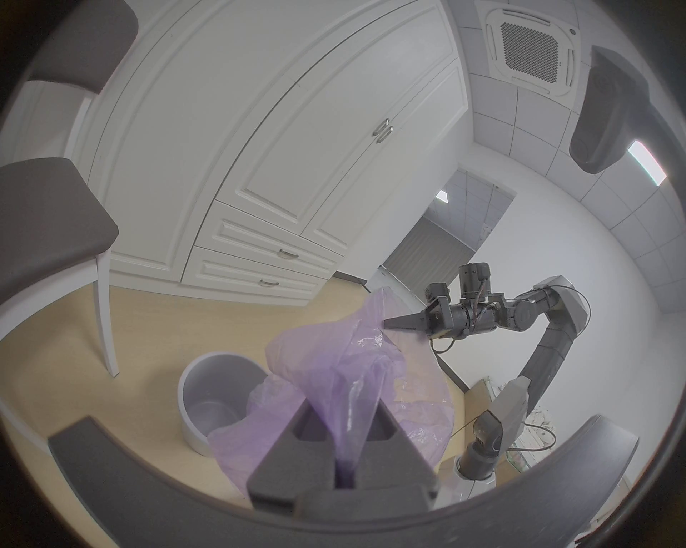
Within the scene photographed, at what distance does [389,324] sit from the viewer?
265mm

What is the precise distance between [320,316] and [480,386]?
194.8 centimetres

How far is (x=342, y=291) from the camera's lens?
2.018 m

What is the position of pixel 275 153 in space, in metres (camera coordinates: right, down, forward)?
(-0.219, -0.396, 0.520)

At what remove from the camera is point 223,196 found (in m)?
0.507

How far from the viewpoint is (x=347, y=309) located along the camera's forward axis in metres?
1.742

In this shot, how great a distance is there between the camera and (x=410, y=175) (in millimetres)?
977

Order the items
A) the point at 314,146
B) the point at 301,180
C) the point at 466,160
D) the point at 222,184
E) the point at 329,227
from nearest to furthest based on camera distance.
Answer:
the point at 222,184 < the point at 314,146 < the point at 301,180 < the point at 329,227 < the point at 466,160

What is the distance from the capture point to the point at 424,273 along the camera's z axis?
5221 millimetres

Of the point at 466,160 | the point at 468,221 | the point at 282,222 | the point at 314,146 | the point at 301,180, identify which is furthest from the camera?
the point at 468,221

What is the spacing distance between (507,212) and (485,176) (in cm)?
62.9

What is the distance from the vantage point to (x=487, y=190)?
2817 mm

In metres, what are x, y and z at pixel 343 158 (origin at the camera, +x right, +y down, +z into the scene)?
(0.007, -0.473, 0.681)

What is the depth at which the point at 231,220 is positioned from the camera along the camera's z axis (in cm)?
57.4

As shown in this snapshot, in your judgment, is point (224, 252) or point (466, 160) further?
point (466, 160)

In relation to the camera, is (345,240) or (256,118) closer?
(256,118)

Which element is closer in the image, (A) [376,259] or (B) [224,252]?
(B) [224,252]

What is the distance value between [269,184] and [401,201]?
1.799 m

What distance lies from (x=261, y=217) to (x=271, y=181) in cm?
14.2

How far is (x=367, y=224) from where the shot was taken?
3.469 feet

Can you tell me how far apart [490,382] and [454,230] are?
5.171 metres

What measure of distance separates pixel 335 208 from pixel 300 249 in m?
0.253

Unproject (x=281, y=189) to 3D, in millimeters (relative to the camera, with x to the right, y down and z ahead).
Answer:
(-223, -310, 621)
